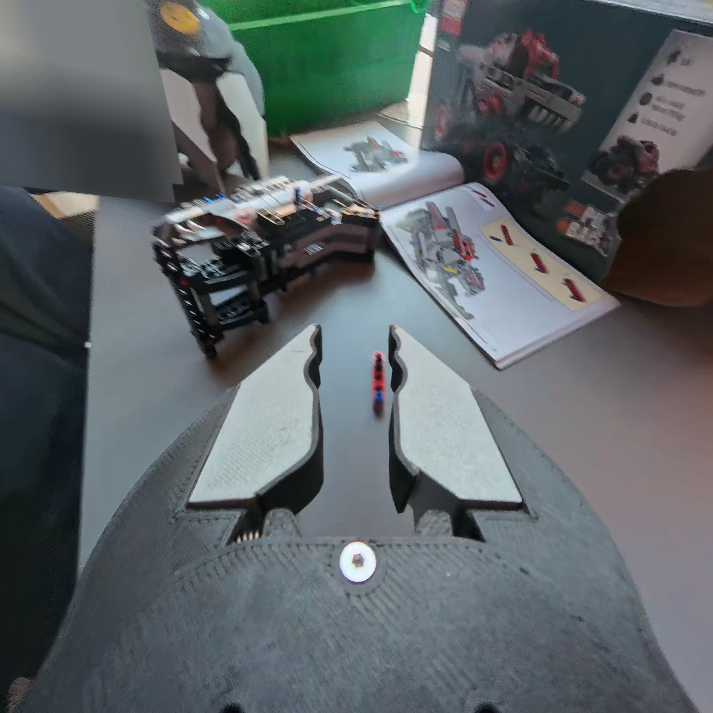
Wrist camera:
<question>How do the green bin located at (328,58) and the red beam located at (378,380) compare, which is closer to the camera?
a: the green bin
b: the red beam</question>
<answer>b</answer>
<question>Give me the depth of the surface at (321,142).
a: 38 cm
b: 71 cm</question>
<answer>a</answer>
<question>Estimate how far the surface at (321,142) lies from the red beam located at (378,380) in the physical scene.
a: 16 cm
b: 34 cm</question>
<answer>b</answer>
